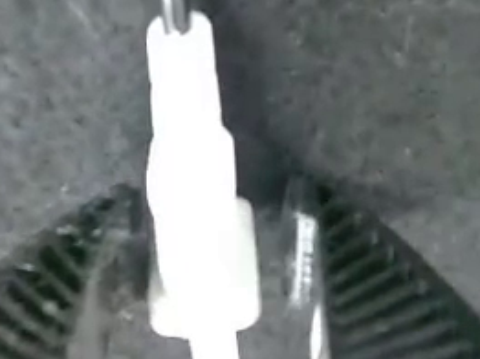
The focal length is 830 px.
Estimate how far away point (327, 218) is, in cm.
11.3
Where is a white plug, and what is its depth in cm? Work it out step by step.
Location: (204, 293)
Edge pixels: (149, 200), (237, 197)
Size in pixels = sqrt((237 - 149)**2 + (200 - 197)**2) = 88 px
Physical size ~ 1.1 cm
Distance from the camera = focal length * physical size / size in pixels = 830 * 1.1 / 88 = 10.4 cm
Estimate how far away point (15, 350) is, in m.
0.094
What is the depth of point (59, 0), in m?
0.103
